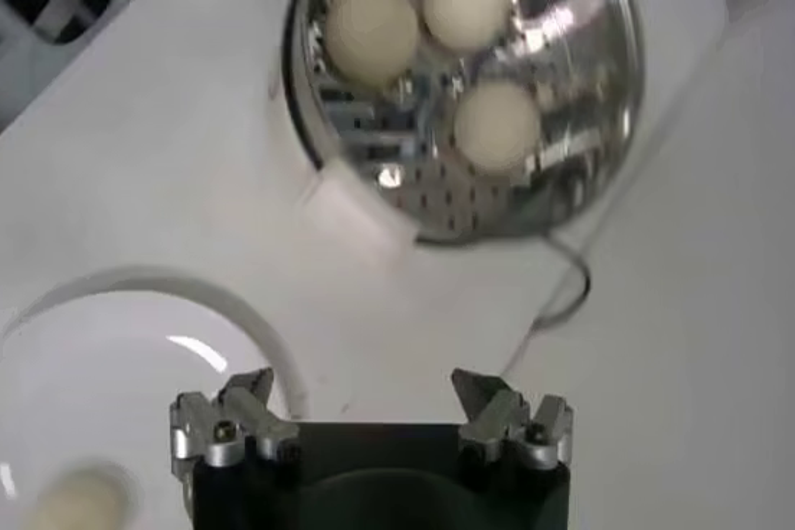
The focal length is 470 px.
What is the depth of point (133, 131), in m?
0.478
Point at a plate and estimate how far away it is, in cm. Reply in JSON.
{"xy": [51, 347], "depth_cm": 45.1}
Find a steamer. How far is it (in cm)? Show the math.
Position in the image: (568, 160)
Edges: (300, 123), (635, 123)
Span in pixels = 635 - 300 = 335 px
Actual span ≈ 27.4 cm
Distance = focal length × actual span / span in pixels = 470 × 27.4 / 335 = 38.4 cm
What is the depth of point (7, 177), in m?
0.447
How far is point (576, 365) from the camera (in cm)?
57.8
